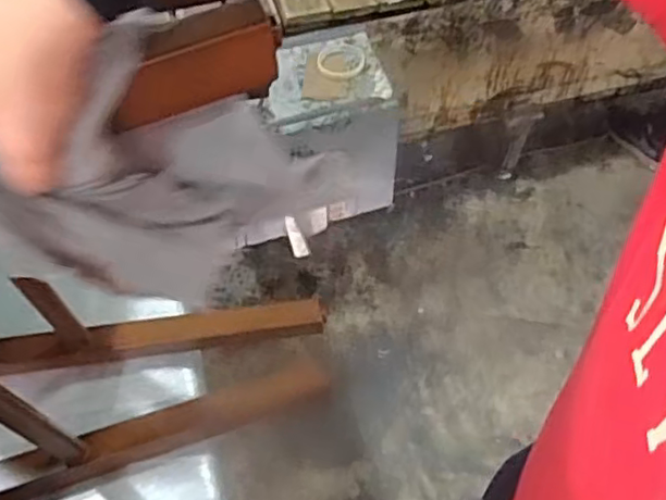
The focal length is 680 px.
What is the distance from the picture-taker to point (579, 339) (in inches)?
60.21

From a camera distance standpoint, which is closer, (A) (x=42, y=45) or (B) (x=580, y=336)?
(A) (x=42, y=45)

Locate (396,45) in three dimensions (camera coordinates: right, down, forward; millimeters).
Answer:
(132, -425, 1399)

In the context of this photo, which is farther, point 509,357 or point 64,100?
point 509,357

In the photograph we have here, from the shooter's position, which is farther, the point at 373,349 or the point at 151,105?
the point at 373,349

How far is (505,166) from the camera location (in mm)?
1865

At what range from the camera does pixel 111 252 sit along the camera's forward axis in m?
0.386

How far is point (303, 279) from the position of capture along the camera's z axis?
1673mm

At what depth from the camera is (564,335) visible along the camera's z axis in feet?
5.044

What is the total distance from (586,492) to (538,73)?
147.4 cm

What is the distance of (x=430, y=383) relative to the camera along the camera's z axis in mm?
1519

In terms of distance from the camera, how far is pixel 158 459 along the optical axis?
0.719 meters

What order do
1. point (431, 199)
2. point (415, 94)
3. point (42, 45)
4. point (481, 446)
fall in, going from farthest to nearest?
point (431, 199) → point (415, 94) → point (481, 446) → point (42, 45)

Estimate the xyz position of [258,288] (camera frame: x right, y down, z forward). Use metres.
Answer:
(-0.181, 0.094, 1.636)

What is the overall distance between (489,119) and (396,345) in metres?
0.602

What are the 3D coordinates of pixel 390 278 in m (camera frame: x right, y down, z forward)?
(0.143, 0.072, 1.687)

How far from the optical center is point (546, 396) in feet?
4.744

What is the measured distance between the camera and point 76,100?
0.999 feet

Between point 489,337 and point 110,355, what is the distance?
1.017 metres

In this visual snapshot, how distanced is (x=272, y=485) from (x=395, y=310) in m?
0.499

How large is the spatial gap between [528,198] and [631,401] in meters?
1.639

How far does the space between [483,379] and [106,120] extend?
129.6 centimetres

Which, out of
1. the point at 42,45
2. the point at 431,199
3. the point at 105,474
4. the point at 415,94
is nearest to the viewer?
the point at 42,45
